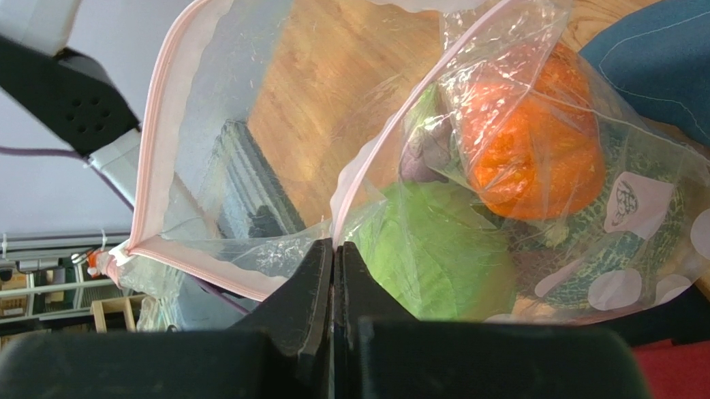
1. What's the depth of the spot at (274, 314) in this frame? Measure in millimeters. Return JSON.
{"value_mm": 84}
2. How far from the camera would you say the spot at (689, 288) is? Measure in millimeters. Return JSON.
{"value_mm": 282}
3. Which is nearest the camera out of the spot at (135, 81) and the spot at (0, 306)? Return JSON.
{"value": "spot at (135, 81)"}
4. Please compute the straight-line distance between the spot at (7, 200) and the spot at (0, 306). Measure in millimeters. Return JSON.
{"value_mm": 4012}
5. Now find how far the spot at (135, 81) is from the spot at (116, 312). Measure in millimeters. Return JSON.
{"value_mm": 3791}
